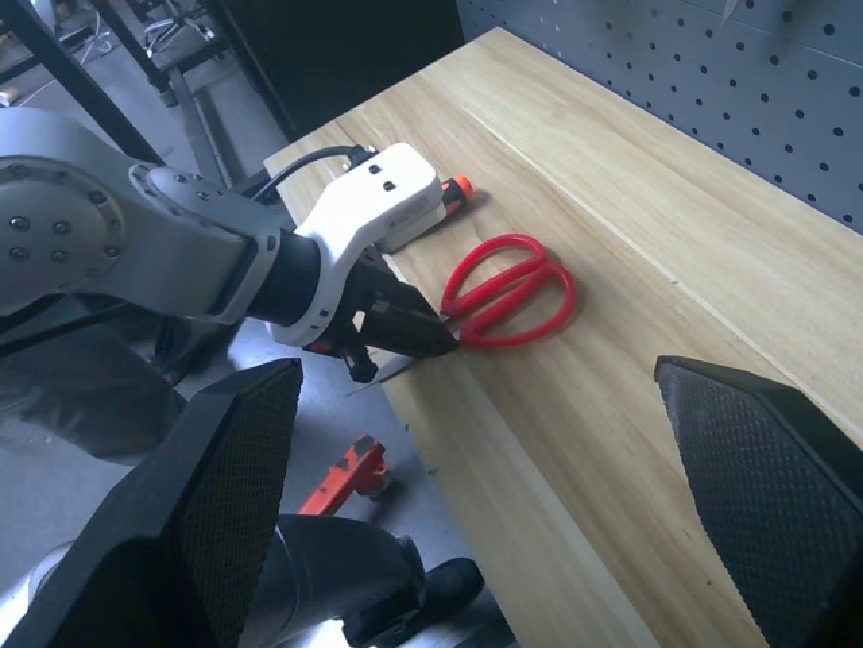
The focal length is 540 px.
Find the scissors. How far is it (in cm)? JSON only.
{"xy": [519, 282], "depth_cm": 36.4}
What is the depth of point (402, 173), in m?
0.260
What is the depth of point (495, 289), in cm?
36.2
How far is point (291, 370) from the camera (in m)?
0.098
